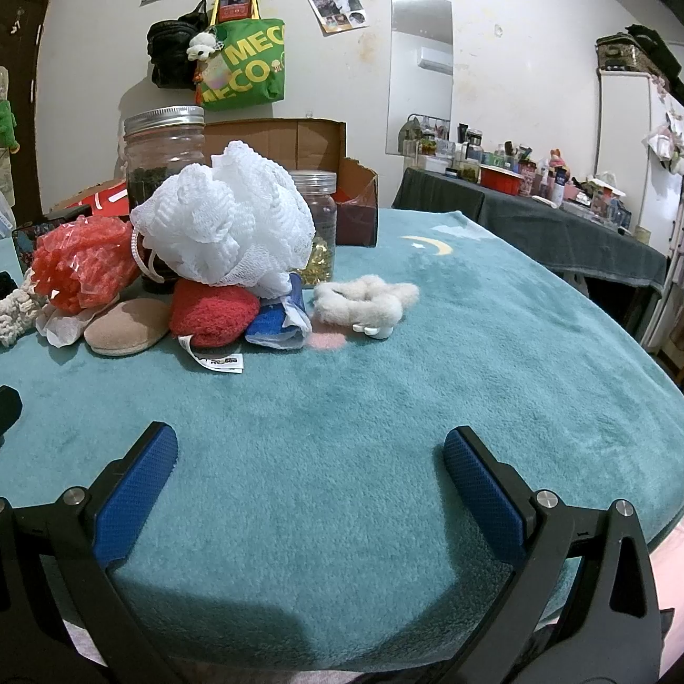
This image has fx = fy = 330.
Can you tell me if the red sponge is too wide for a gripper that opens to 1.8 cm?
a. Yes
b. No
a
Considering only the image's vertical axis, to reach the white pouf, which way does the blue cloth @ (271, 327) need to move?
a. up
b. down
a
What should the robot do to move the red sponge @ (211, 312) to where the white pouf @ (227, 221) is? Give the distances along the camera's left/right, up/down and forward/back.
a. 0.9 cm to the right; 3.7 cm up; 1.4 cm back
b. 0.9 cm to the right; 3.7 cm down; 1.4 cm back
a
